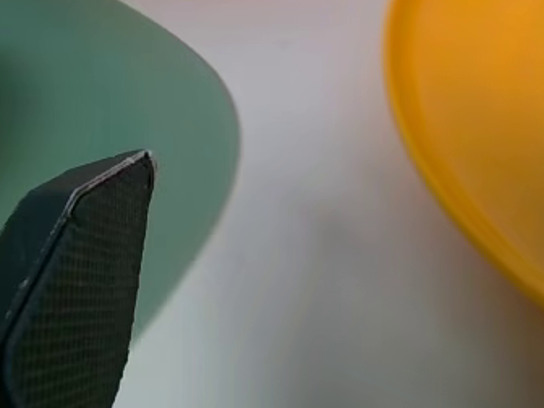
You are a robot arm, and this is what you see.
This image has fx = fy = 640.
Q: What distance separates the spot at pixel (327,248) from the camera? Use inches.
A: It's 6.5 inches away.
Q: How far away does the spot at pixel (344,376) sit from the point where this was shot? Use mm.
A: I'd say 149 millimeters.
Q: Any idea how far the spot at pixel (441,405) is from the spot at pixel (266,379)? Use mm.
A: Straight line: 39 millimeters.
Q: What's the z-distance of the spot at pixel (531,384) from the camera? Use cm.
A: The camera is 14.2 centimeters from the spot at pixel (531,384).
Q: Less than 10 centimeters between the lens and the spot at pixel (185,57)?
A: no
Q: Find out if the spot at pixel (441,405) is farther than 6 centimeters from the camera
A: yes
